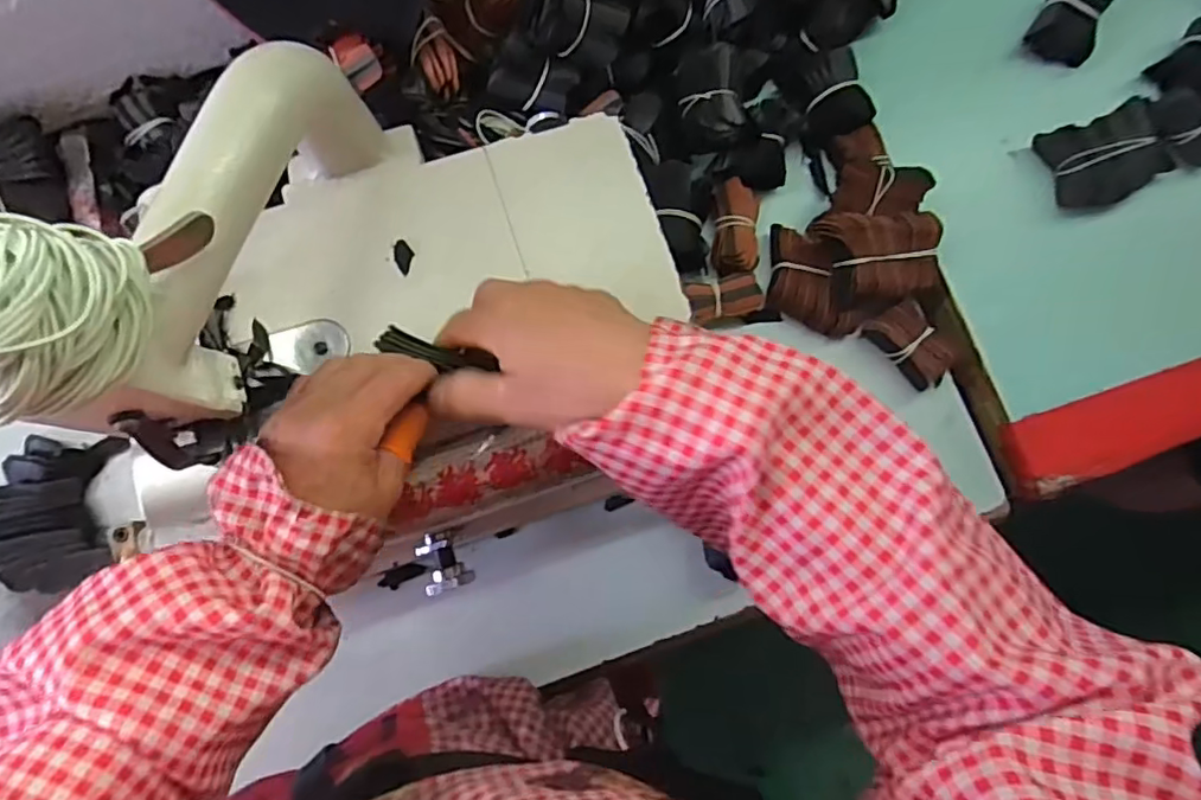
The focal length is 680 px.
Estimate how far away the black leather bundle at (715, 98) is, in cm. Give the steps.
Endpoints: (707, 44), (720, 151)
True size ≈ 8.4 cm
Apparent size = √((720 - 707)² + (151 - 44)²) = 108 px
Depth = focal length × true size / apparent size = 680 × 8.4 / 108 = 52.9 cm
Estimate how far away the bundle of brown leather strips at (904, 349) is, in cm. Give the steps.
Endpoints: (871, 317), (938, 384)
True size ≈ 7.5 cm
Apparent size = √((938 - 871)² + (384 - 317)²) = 95 px
Depth = focal length × true size / apparent size = 680 × 7.5 / 95 = 53.7 cm
